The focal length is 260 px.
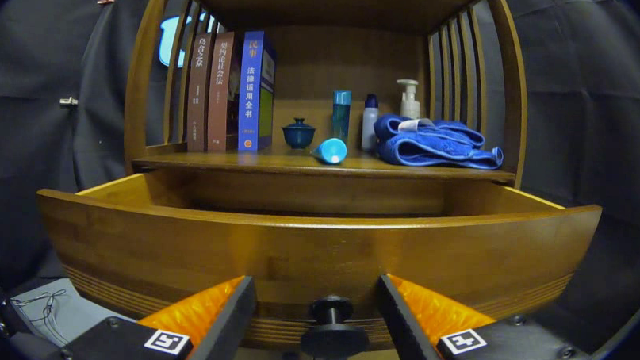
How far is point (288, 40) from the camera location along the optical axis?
1.834ft

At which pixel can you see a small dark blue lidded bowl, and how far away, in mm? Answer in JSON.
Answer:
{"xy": [297, 134], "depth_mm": 506}

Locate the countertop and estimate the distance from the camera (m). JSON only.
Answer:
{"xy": [282, 162], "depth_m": 0.318}

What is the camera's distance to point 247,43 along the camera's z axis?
0.410 m

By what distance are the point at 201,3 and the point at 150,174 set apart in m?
0.407

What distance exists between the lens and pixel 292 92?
58.6 cm

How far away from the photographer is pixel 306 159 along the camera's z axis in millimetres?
354

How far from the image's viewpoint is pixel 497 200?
0.283 metres

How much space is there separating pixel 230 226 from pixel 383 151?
11.64 inches

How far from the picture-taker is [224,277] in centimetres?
14.1

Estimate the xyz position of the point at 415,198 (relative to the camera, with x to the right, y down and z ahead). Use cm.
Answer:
(15.9, 3.6, 41.5)

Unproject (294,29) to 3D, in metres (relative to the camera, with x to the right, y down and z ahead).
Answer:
(-0.064, -0.436, 0.553)

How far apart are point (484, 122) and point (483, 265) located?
32.4 centimetres

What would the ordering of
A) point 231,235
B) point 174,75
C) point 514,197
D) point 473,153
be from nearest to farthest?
point 231,235
point 514,197
point 473,153
point 174,75

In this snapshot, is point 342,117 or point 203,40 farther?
point 342,117

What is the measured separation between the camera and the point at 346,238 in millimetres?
138

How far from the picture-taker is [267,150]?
486mm

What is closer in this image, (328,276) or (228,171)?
(328,276)

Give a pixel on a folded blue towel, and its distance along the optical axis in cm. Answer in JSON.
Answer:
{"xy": [437, 143], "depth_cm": 32.0}

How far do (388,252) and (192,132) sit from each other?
42.7cm
